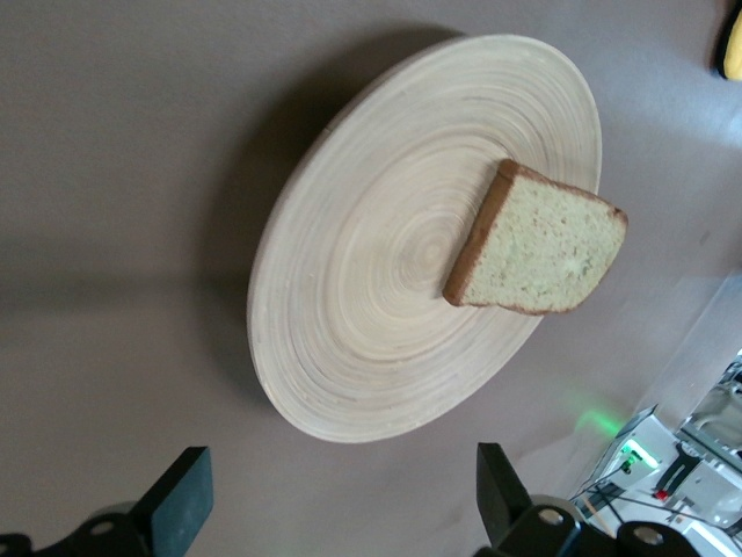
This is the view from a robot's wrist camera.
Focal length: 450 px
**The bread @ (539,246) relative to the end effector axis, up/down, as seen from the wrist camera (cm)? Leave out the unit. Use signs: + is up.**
+7.5

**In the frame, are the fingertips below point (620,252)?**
yes

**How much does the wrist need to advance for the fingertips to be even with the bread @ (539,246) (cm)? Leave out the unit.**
19.3

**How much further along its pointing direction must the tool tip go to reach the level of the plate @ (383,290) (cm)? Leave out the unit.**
16.4

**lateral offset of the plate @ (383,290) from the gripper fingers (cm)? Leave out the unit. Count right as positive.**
+1.6

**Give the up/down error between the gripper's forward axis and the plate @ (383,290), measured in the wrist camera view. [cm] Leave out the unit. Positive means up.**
+4.3

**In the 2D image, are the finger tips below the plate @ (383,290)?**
yes

